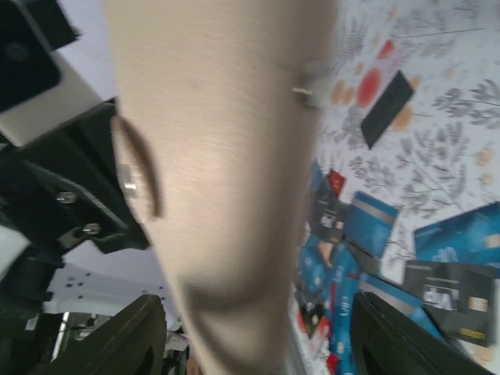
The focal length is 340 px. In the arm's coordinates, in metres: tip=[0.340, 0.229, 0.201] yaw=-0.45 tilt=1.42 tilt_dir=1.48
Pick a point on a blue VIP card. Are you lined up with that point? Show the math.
Blue VIP card: at (466, 238)
Spot straight below the gripper: right of the picture
Gap right in the picture ~ -0.054 m
Gap up in the picture ~ 0.108 m
Picture right, in the arm's axes = (cos(yaw), sin(yaw)) = (cos(-0.45), sin(-0.45)) = (0.900, -0.435)
Picture up, in the arm's axes = (-sin(yaw), cos(yaw)) = (0.435, 0.900)
Move = gap right * picture right + gap up * picture up = -0.054 * (0.900, -0.435) + 0.108 * (0.435, 0.900) = (-0.002, 0.121) m
New position = tip + move = (0.340, 0.229) + (-0.002, 0.121) = (0.338, 0.350) m
Distance to move = sqrt((-0.002)**2 + 0.121**2) = 0.121 m
Lined up (within 0.02 m)? 0.121 >= 0.02, so no
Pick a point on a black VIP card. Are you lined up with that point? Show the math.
Black VIP card: at (452, 285)
Spot straight below the gripper: right of the picture
Gap right in the picture ~ -0.080 m
Gap up in the picture ~ 0.081 m
Picture right, in the arm's axes = (cos(yaw), sin(yaw)) = (cos(-0.45), sin(-0.45)) = (0.900, -0.435)
Picture up, in the arm's axes = (-sin(yaw), cos(yaw)) = (0.435, 0.900)
Move = gap right * picture right + gap up * picture up = -0.080 * (0.900, -0.435) + 0.081 * (0.435, 0.900) = (-0.037, 0.108) m
New position = tip + move = (0.340, 0.229) + (-0.037, 0.108) = (0.303, 0.337) m
Distance to move = sqrt((-0.037)**2 + 0.108**2) = 0.114 m
Lined up (within 0.02 m)? 0.114 >= 0.02, so no
